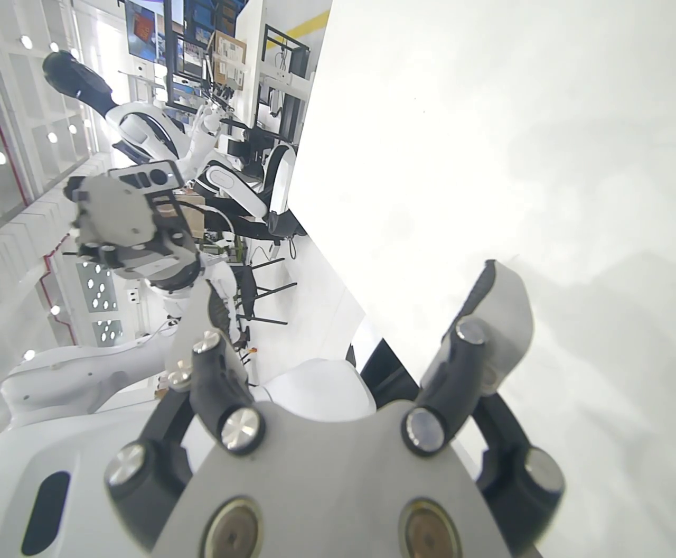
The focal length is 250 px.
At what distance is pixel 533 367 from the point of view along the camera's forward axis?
0.633ft

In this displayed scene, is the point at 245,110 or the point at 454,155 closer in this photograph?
the point at 454,155

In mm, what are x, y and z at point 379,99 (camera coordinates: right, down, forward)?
(56, -247, 351)

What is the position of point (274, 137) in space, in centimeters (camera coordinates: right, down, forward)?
(-68.6, -132.5, 242.3)

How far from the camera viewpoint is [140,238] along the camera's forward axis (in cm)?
20.6

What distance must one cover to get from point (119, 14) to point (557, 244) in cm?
657.3

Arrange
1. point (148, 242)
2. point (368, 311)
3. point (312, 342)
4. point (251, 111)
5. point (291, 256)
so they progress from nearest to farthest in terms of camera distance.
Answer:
point (148, 242) < point (368, 311) < point (251, 111) < point (312, 342) < point (291, 256)

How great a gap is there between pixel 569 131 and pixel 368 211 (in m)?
0.23

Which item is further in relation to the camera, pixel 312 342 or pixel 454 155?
pixel 312 342

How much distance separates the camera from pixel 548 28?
0.612 feet

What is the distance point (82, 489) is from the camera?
266 mm

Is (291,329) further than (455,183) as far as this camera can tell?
Yes

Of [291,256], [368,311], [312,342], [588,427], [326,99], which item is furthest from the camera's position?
[291,256]

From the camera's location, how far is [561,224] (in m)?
0.18

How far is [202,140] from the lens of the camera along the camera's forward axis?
1.33 meters

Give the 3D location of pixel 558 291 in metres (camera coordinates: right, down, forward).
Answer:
(0.165, 0.019, 0.181)

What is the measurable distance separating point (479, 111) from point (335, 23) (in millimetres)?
421

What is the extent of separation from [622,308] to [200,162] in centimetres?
174.8

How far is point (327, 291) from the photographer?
1.82 metres

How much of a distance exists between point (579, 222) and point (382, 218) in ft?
0.69

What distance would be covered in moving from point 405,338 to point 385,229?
0.15 m

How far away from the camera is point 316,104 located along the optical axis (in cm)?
52.3

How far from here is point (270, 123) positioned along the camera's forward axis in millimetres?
2635
